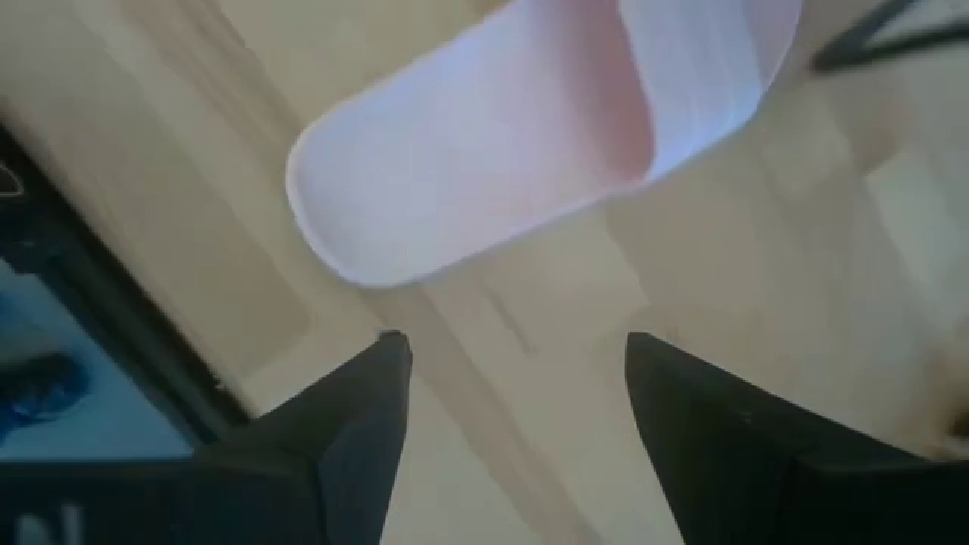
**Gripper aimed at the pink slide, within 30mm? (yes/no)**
No.

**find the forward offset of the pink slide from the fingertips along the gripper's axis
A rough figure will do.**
To be level with the pink slide, the gripper must still advance 154mm.

